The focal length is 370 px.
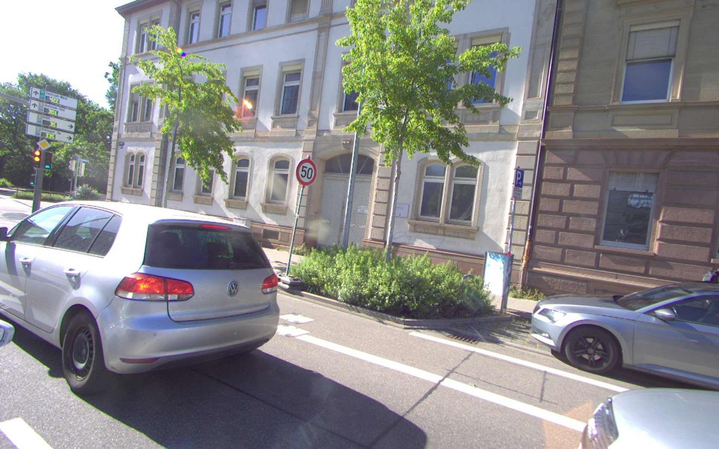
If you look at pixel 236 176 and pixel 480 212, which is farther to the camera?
pixel 236 176

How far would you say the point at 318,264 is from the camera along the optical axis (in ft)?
27.2

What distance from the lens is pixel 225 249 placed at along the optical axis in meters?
3.33

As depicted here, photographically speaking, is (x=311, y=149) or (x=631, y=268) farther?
(x=311, y=149)

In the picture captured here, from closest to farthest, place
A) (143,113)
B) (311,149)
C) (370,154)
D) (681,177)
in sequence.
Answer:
(681,177), (370,154), (311,149), (143,113)

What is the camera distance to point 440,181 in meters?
12.3

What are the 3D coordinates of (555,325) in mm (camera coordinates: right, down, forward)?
(2970, 1337, 5651)

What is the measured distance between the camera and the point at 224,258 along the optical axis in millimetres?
3088

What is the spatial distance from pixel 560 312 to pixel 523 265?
16.3ft

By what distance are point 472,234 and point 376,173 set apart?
4.06m

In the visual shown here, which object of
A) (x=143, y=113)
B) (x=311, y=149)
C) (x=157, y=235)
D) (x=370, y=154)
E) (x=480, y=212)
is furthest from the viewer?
(x=143, y=113)

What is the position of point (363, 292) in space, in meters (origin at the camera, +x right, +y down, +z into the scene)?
(0.05, 1.09, 7.24)

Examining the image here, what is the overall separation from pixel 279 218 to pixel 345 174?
11.2ft

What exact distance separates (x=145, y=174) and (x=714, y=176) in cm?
2362

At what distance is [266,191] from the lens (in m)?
16.1

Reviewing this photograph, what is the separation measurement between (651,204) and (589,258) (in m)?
1.93

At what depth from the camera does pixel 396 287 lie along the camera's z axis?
23.0 feet

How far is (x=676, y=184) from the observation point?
896 cm

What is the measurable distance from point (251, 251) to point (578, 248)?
30.9 ft

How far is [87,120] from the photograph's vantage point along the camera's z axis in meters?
37.3

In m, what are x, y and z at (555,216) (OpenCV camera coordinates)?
(5.38, -0.49, 10.25)

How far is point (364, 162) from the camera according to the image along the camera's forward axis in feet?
46.3

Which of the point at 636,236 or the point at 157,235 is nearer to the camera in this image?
the point at 157,235
